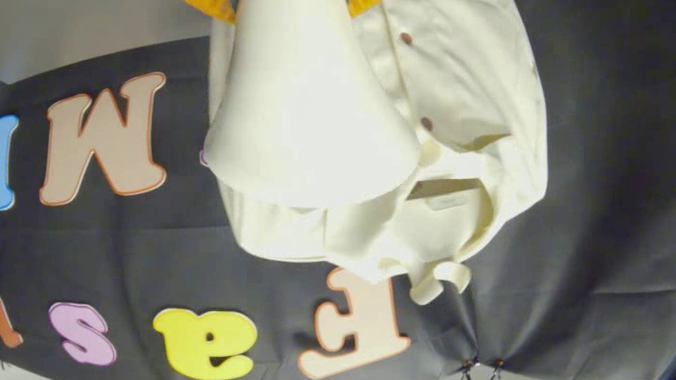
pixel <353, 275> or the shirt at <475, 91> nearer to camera the shirt at <475, 91>
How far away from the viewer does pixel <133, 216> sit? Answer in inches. 20.6 inches
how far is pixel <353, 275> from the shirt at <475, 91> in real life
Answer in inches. 18.5 inches
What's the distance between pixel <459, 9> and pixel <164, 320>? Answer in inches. 31.0 inches
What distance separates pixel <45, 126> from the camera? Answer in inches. 18.6 inches
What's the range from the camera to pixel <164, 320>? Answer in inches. 20.6 inches
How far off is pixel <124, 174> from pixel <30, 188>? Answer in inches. 11.8 inches
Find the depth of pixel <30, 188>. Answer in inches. 17.9 inches
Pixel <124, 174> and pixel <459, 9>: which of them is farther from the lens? pixel <124, 174>
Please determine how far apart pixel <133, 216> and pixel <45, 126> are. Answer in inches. 14.6 inches
